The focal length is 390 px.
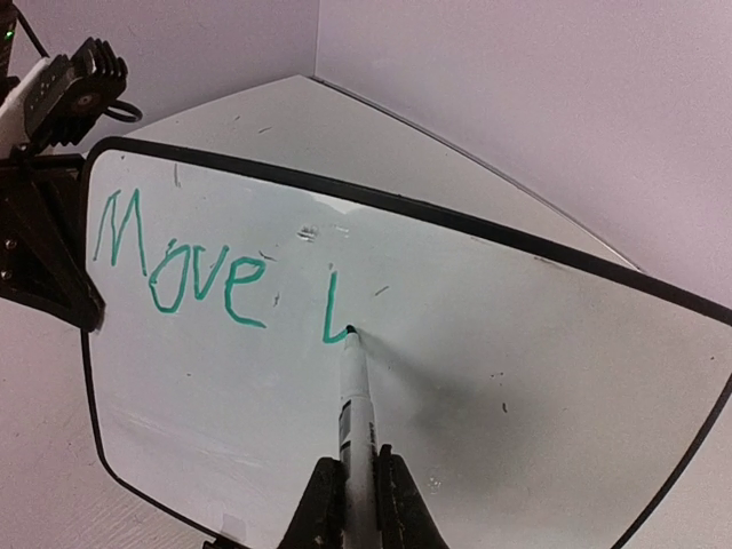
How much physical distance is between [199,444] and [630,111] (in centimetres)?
53.9

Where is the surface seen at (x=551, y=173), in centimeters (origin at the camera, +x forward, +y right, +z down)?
(50.3, 27.7, -14.6)

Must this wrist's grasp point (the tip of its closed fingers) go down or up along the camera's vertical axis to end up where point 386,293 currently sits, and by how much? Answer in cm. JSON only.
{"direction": "up", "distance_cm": 4.6}

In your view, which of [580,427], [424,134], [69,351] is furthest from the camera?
[424,134]

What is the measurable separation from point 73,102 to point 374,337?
16.1 cm

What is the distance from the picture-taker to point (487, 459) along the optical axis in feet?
0.439

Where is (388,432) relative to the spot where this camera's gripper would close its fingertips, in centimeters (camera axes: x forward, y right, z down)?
(4.6, 0.9, 0.8)

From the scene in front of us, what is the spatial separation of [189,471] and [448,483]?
130 mm

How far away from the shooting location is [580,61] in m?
0.391

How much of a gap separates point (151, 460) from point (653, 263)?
1.943 feet

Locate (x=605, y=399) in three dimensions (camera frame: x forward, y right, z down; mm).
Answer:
(118, 89, 44)

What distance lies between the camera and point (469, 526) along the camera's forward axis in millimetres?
144

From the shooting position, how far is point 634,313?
109mm

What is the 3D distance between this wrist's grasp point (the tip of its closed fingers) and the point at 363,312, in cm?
5.3

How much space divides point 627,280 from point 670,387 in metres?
0.049

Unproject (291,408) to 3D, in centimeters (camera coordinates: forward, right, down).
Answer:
(14.7, -2.6, 5.2)

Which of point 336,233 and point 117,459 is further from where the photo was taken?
point 117,459

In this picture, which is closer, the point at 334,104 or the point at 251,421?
the point at 251,421

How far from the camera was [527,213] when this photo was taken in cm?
46.9

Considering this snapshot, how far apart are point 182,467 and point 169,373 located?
5.9cm

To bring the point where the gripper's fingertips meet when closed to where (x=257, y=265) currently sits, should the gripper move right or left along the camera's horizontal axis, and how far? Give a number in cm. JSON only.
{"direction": "left", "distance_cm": 3.7}

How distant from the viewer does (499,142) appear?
1.785 ft

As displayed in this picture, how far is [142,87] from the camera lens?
1.706 feet

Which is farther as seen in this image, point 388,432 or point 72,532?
point 72,532

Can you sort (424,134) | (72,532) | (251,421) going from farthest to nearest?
(424,134) > (72,532) > (251,421)

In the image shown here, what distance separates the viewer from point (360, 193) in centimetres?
12.1

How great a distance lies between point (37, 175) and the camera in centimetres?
14.9
